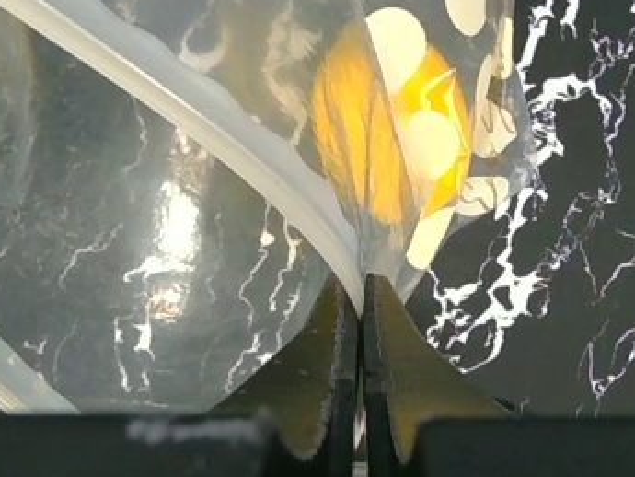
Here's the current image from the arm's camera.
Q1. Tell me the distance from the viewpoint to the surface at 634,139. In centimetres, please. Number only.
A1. 37.6

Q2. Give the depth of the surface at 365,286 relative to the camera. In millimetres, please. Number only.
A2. 136

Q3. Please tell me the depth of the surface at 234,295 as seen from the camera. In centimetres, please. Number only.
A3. 25.8

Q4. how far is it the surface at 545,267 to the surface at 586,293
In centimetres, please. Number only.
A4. 3.3

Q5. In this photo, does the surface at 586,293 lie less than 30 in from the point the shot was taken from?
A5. Yes.

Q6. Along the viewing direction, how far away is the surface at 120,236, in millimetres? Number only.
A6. 245

